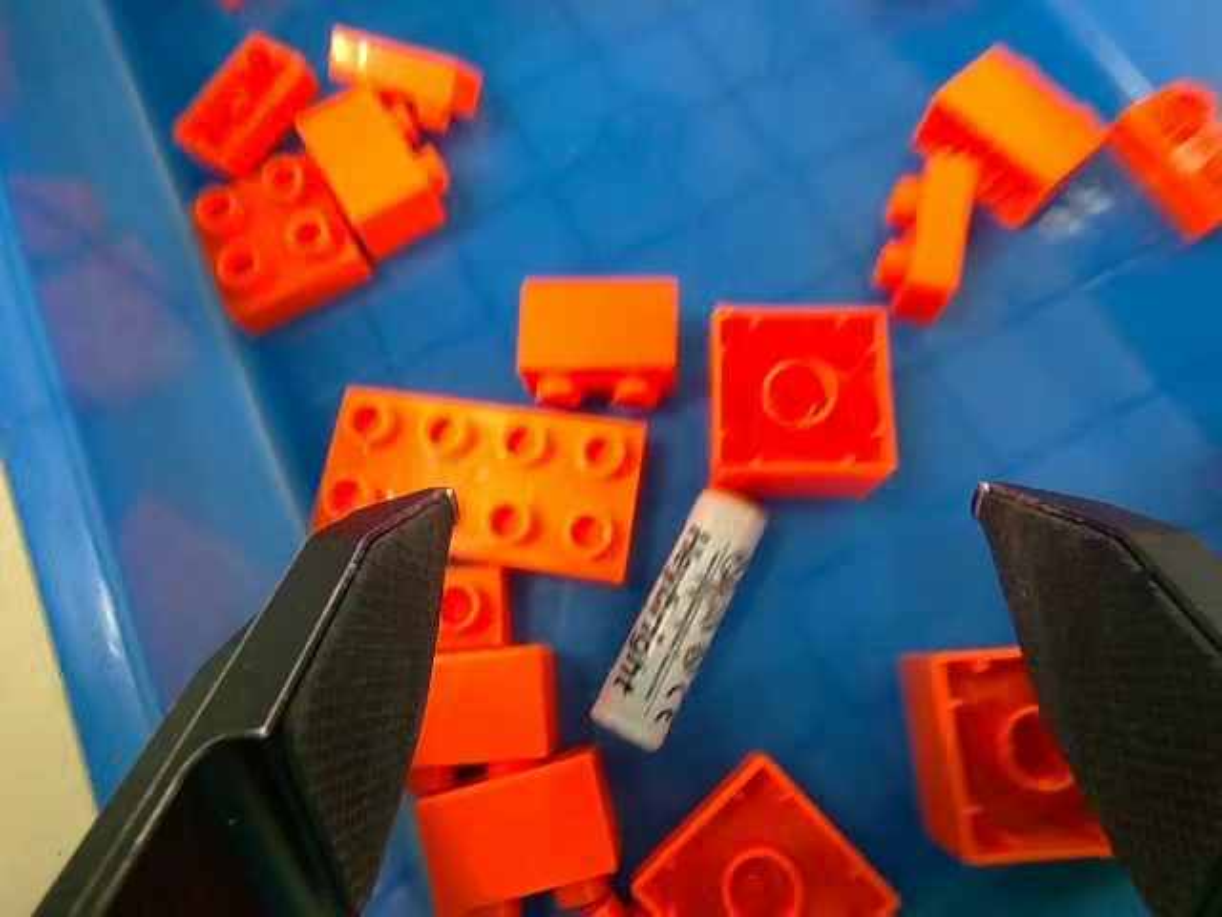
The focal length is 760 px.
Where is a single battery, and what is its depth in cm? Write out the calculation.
Pixel: (674, 618)
Edge pixels: (622, 735), (740, 495)
Size in the image = √((740 - 622)² + (735 - 495)²) = 267 px
Actual size ≈ 4.7 cm
Distance from the camera = focal length × actual size / size in the image = 760 × 4.7 / 267 = 13.4 cm
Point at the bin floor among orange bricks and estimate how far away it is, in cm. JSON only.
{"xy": [443, 226], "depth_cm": 17.1}
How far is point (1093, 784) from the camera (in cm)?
7.8
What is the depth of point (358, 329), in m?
0.164
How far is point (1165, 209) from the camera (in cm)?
16.0
